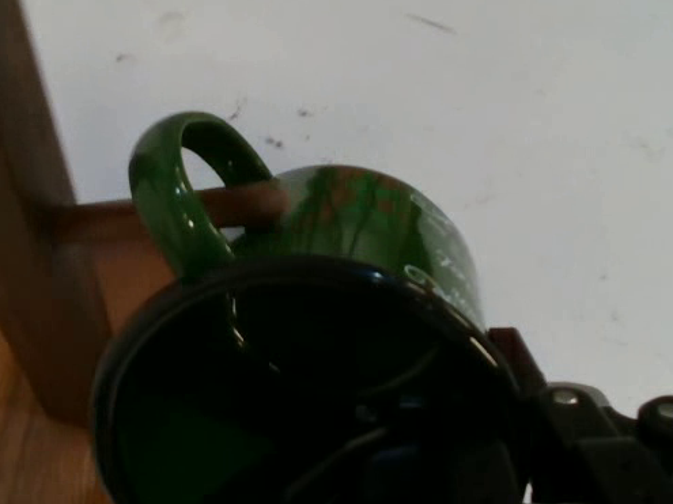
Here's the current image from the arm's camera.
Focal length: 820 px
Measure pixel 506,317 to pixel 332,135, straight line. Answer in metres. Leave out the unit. 0.126
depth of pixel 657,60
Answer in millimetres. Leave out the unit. 459
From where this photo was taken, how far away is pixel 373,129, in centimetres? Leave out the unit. 41.7
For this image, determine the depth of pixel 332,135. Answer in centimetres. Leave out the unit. 41.3
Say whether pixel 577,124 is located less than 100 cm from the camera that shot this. Yes.
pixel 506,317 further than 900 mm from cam No.
